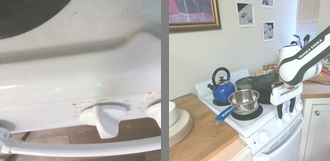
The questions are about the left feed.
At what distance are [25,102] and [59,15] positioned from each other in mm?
79

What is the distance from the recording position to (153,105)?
0.198 m

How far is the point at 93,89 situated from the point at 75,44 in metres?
0.041

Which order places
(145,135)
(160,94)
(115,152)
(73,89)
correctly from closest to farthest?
(73,89) < (160,94) < (115,152) < (145,135)

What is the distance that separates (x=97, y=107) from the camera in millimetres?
189

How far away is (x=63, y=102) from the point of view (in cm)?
18.1

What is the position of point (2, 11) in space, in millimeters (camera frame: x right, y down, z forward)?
(-63, -56, 164)

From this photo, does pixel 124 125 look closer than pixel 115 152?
No

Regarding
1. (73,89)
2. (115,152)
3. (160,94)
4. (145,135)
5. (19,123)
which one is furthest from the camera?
(145,135)

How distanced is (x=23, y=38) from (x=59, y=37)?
0.030 meters

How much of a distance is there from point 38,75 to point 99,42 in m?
0.056

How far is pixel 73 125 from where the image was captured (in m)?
0.252

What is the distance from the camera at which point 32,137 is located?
1.098 metres

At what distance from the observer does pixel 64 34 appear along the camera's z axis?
16.5cm

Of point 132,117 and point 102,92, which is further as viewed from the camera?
point 132,117

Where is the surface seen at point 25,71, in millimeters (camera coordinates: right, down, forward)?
(-42, -7, 154)

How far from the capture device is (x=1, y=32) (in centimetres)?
16.6

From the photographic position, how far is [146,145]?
29.7 centimetres

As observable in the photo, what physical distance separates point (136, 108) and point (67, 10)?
12.4 centimetres

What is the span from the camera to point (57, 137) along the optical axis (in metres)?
1.090

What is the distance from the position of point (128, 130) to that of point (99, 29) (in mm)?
993

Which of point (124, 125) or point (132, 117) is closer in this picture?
point (132, 117)

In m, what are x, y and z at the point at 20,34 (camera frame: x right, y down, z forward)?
(-0.049, -0.038, 0.167)
